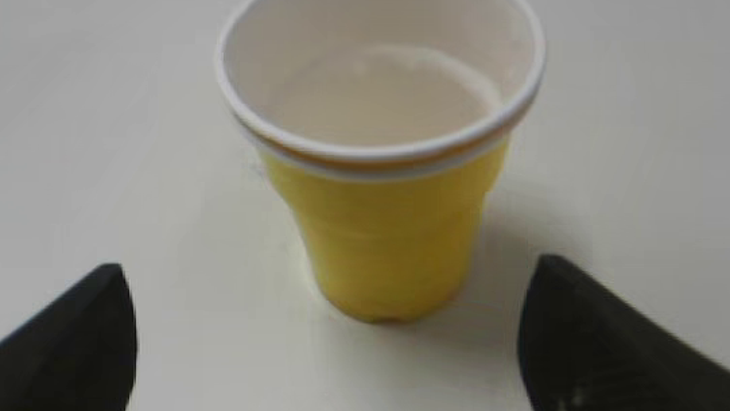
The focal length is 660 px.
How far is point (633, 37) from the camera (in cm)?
25.3
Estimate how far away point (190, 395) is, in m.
0.176
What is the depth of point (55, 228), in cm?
21.8
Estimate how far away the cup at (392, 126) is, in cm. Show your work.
Real size ≈ 6.1 cm
Edges: (275, 185), (544, 51)
Size in the image = √((544 − 275)² + (185 − 51)²) = 301 px
Depth = focal length × real size ÷ size in the image = 660 × 6.1 ÷ 301 = 13.4 cm
